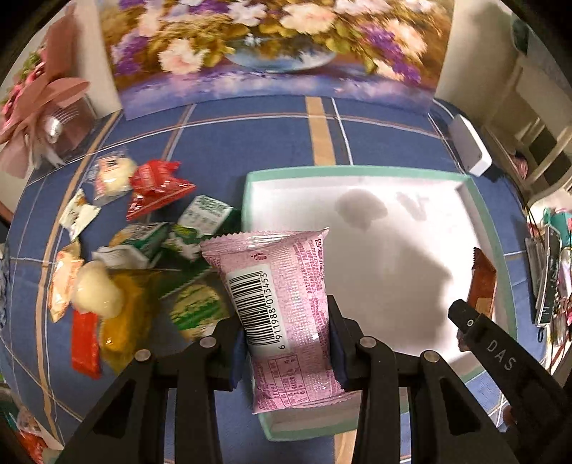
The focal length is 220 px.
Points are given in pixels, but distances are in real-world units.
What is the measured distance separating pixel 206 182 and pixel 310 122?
0.166 metres

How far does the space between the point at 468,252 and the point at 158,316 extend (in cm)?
35.2

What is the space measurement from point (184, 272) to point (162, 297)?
0.108 feet

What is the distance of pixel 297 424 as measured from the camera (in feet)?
0.451

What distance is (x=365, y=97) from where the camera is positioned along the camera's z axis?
0.978 ft

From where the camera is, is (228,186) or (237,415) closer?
(237,415)

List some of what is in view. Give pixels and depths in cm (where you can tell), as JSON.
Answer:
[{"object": "pink snack packet", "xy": [282, 307], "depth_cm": 8.8}, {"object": "flower painting", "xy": [272, 50]}, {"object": "red packet", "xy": [483, 282]}, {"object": "pink bouquet", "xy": [43, 107]}]

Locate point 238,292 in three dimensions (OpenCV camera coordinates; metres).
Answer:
(-0.019, 0.020, 0.088)

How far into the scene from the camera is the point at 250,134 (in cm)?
26.5

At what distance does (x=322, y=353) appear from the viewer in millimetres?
88

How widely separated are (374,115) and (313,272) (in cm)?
32.4

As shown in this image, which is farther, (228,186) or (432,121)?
(432,121)

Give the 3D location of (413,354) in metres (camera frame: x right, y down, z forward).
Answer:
(0.120, 0.103, 0.162)

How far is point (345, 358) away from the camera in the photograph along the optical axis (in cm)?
7.0

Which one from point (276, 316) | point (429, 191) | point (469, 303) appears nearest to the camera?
point (276, 316)

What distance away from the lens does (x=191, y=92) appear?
0.938 ft

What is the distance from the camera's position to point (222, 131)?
26.9 cm

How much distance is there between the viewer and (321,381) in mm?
87
